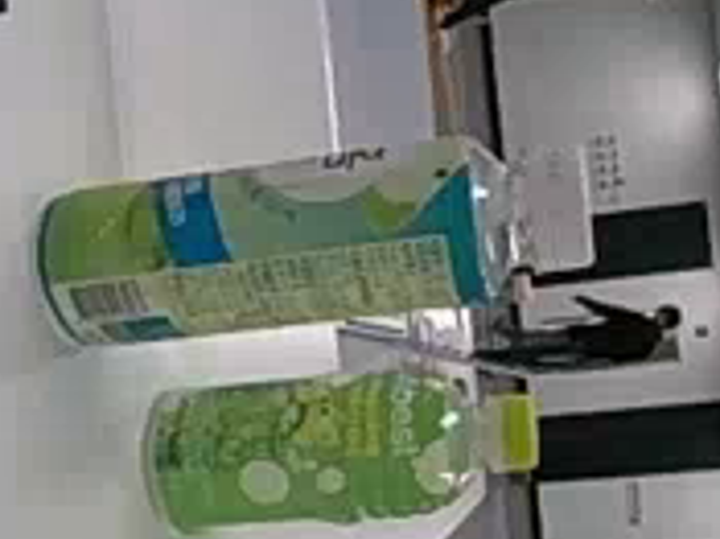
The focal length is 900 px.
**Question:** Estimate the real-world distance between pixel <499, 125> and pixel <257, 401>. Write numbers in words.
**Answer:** Five hundred eighty-one centimetres.

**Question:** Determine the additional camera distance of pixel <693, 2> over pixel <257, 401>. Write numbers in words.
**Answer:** Five hundred ninety-five centimetres.

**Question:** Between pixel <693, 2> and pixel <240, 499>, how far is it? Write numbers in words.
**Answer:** Six hundred seventy-two centimetres.

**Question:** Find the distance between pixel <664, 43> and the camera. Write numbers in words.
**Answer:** Six hundred twenty-three centimetres.

